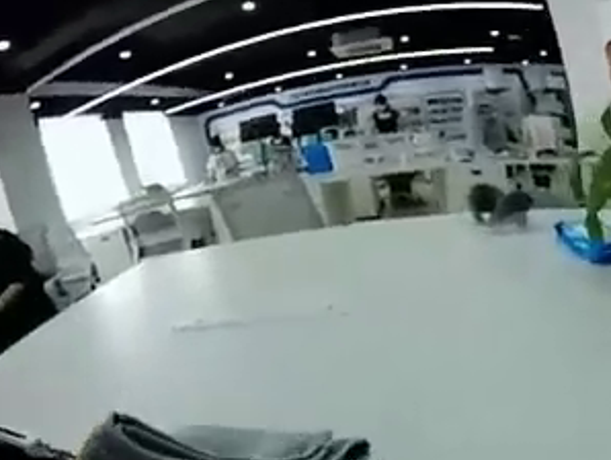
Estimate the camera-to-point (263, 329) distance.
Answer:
56.3 centimetres
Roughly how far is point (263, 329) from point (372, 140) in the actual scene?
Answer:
272.7 centimetres
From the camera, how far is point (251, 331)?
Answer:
56.5 centimetres
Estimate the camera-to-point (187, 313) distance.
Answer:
69.5 centimetres
